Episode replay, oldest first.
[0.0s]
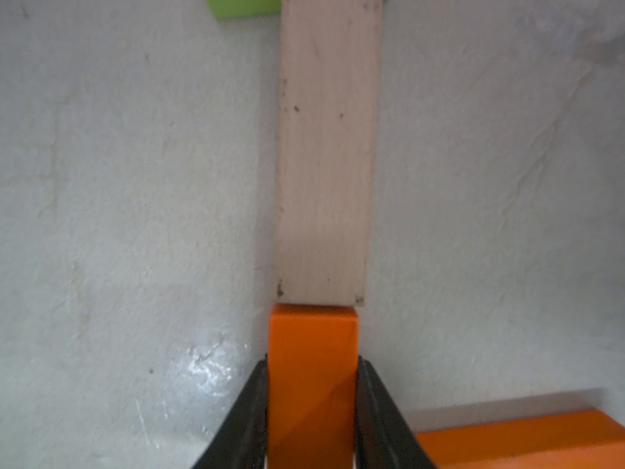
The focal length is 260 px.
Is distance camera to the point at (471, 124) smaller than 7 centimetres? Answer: no
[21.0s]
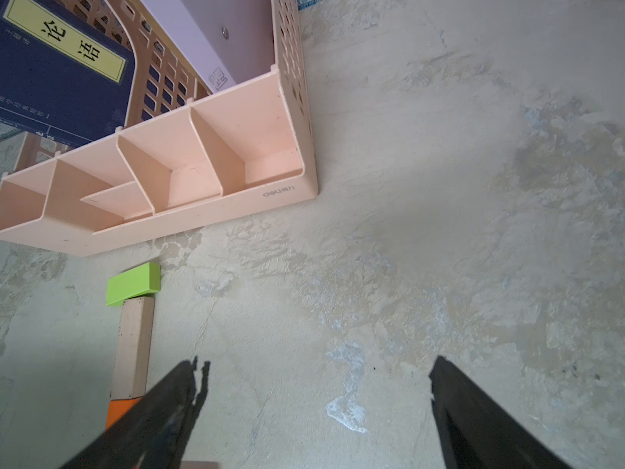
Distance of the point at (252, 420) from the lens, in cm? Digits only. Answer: 22.6
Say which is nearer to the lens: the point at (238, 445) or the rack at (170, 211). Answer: point at (238, 445)
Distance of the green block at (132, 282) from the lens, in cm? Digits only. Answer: 29.3
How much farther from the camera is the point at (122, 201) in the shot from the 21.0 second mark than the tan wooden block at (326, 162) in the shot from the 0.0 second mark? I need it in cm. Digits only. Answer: 20.9
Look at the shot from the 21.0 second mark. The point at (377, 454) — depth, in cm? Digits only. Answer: 19.3
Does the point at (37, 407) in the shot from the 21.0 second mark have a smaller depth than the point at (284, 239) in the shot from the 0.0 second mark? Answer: no
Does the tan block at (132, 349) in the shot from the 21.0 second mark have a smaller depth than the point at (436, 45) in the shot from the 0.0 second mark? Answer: no
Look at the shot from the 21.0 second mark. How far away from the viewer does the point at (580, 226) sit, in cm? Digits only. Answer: 19.6
